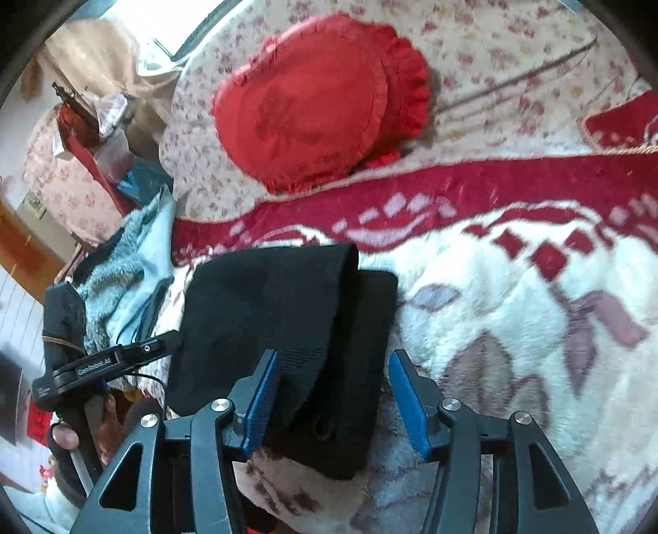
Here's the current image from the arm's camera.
distance the light blue fleece garment at pixel column 131, row 279 to the surface at column 329, row 314: 0.59 metres
farther from lens, the pants at pixel column 283, row 320 or the light blue fleece garment at pixel column 131, row 279: The light blue fleece garment
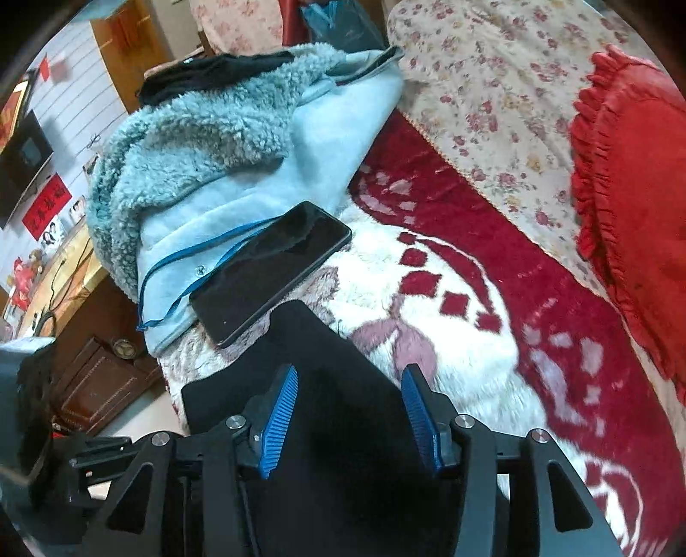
distance the surface at column 176, row 139 to the light blue fleece jacket at pixel column 257, row 142: 0.10 metres
farther from lens, the light blue fleece jacket at pixel column 257, row 142 or the surface at column 209, row 401: The light blue fleece jacket at pixel column 257, row 142
